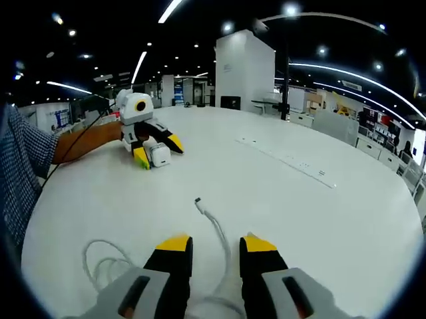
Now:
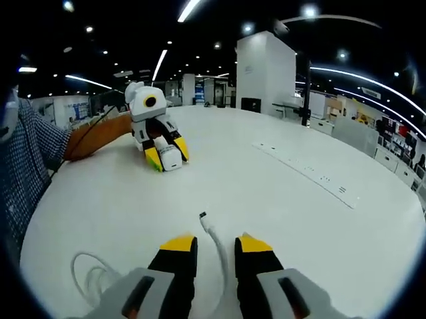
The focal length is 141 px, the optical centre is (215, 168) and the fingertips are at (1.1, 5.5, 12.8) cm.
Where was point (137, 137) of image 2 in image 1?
[126, 139]
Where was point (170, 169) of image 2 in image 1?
[159, 165]
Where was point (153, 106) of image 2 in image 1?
[143, 109]
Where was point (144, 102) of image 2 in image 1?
[135, 107]
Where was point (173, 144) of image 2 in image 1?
[163, 142]
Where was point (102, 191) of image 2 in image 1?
[96, 192]
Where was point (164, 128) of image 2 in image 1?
[154, 129]
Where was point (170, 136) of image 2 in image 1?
[161, 135]
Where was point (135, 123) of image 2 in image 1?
[125, 127]
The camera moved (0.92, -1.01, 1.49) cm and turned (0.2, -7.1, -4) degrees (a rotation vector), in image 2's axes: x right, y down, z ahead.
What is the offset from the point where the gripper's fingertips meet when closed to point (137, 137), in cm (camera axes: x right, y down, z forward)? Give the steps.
Match in image 1: (126, 139)
Lens distortion: too large to triangulate
Depth by eye ≈ 24.7 cm
Right of the camera ≈ -15.6 cm
Down from the camera ≈ -6.1 cm
Offset = (right, down, depth) - fingertips = (-15.6, -6.1, 24.7) - (1.1, 5.5, 12.8) = (-16.7, -11.6, 11.9) cm
Between the fingers? no
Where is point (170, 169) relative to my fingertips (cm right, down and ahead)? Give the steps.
Match in image 1: (159, 165)
Lens distortion: small
With the camera's turn undone = (159, 165) rotated by (-0.2, 7.1, 4) degrees = (179, 162)
Parallax in x = 179 - 170 = 9 px, too small to triangulate
Depth by eye ≈ 23.9 cm
Right of the camera ≈ -7.9 cm
Down from the camera ≈ 0.2 cm
Offset = (right, down, depth) - fingertips = (-7.9, 0.2, 23.9) - (1.1, 5.5, 12.8) = (-9.0, -5.3, 11.1) cm
Between the fingers? no
